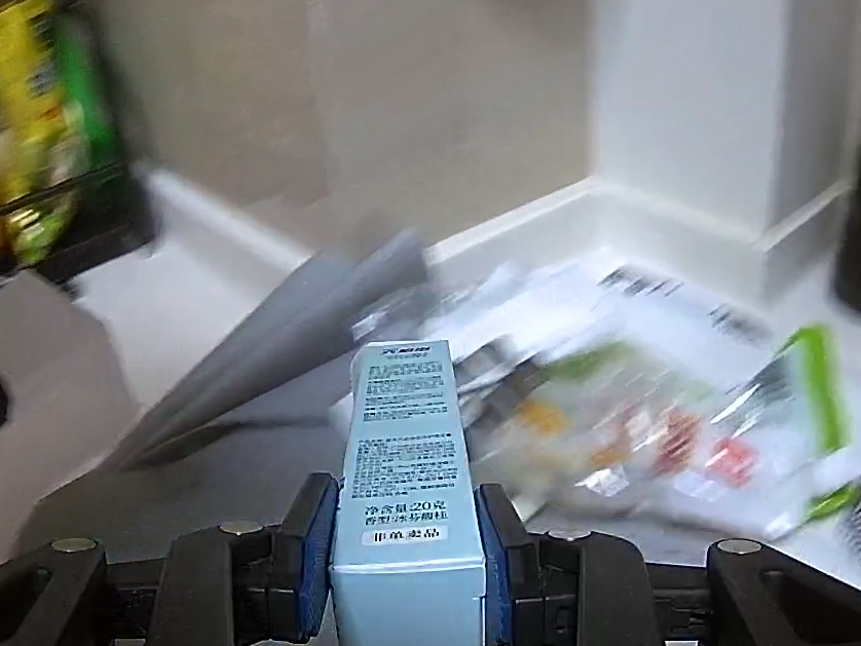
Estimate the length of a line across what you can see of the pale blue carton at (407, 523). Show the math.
Physical span ≈ 2.0 cm
Edges: (336, 525), (478, 523)
Span in the image = √((478 − 336)² + (525 − 523)²) = 142 px
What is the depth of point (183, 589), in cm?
8.1
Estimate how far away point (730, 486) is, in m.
0.315
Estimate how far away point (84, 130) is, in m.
0.578
